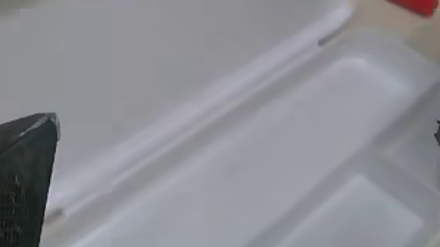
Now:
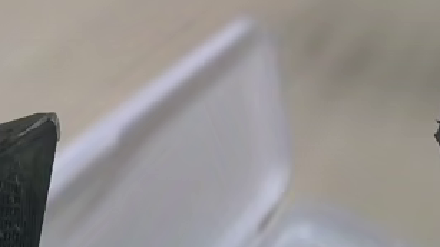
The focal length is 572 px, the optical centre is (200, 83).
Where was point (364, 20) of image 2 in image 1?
out of view
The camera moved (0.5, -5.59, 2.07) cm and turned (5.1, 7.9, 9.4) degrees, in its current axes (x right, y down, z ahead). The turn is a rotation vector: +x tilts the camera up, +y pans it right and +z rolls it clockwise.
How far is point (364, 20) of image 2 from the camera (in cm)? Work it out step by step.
Same point in image 1: out of view, so can't triangulate
Estimated depth ≈ 40.3 cm
